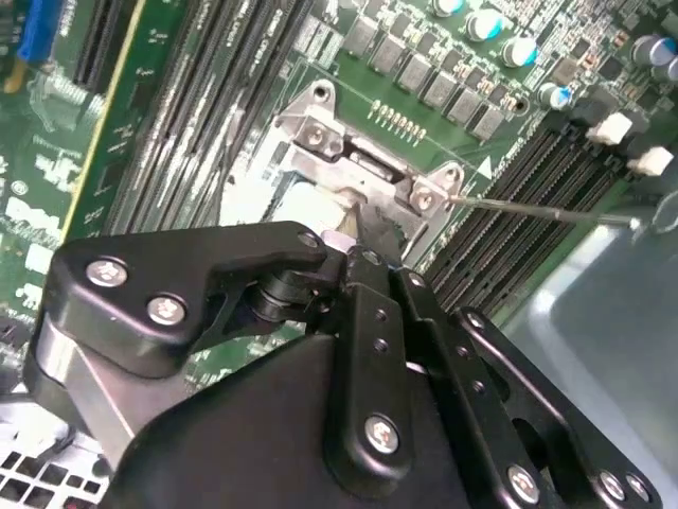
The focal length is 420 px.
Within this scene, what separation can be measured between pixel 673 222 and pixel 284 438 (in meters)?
0.153

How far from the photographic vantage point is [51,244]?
17.1 centimetres

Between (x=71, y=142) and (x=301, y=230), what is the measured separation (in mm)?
100

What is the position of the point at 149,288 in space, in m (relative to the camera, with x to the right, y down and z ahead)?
(-0.032, 0.006, 0.071)

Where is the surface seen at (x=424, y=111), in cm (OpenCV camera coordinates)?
(3.1, -5.0, 14.8)

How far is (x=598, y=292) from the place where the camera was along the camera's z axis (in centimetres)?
16.0

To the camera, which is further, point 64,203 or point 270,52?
point 64,203

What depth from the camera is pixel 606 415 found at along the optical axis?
0.437ft

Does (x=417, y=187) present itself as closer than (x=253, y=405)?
No

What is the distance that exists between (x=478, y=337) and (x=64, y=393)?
0.095m

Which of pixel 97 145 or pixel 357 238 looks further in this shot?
pixel 357 238

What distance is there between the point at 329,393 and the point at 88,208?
11.1 centimetres

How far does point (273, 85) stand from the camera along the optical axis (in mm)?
143

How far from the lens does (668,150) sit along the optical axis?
15.4 cm

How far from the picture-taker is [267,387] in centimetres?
7.0

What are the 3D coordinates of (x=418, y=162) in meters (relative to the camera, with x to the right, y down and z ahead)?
(0.030, -0.033, 0.156)

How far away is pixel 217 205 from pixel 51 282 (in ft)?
0.318

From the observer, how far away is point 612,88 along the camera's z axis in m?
0.145

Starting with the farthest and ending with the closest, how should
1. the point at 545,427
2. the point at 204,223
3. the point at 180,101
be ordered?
the point at 204,223 → the point at 180,101 → the point at 545,427

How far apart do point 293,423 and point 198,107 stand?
4.62 inches

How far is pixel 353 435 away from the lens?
2.38 inches

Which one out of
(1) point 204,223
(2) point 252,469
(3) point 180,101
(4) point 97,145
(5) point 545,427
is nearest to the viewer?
(2) point 252,469

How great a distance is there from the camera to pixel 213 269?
3.32 inches
